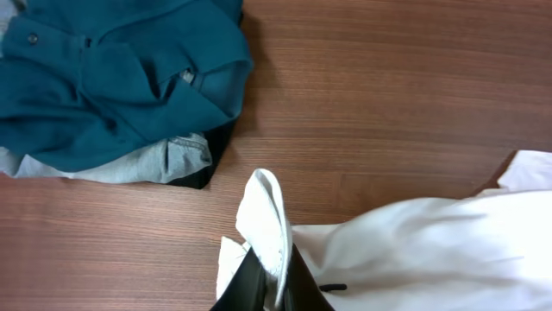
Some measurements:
camera range to the surface at (417, 74) (centimeters): 37.9
camera range to the surface at (321, 210) (centimeters): 35.0
camera range to the surface at (377, 85) (centimeters): 37.6
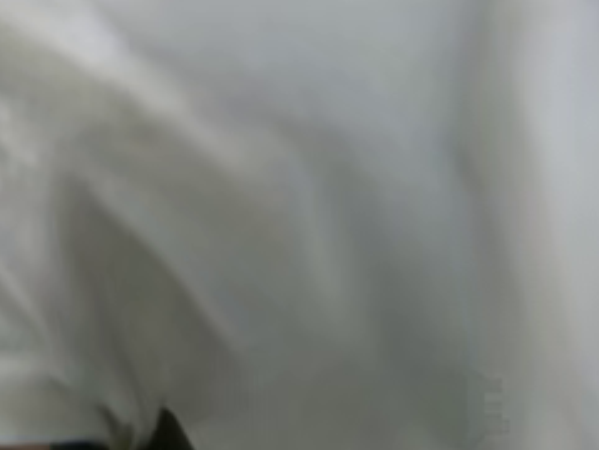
camera range to the surface at (451, 152) (centimeters): 10.0
camera range to the surface at (297, 220) (centimeters): 9.8
camera range to the surface at (145, 31) (centimeters): 8.6
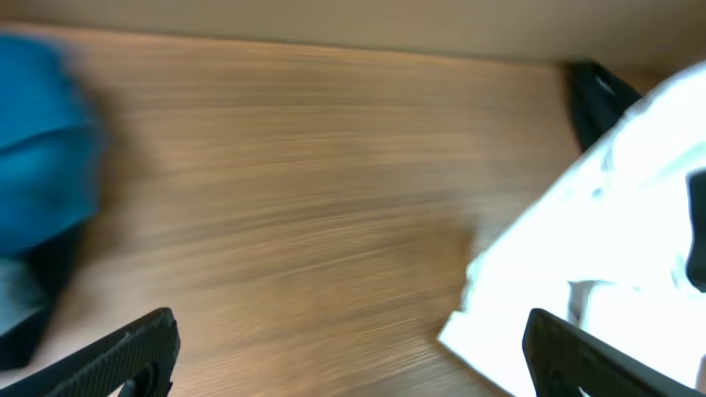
camera range to the surface at (359, 279) (centimeters): 33.4
camera range to the surface at (494, 239) (centimeters): 40.8
camera range to the surface at (399, 79) (centimeters): 47.3
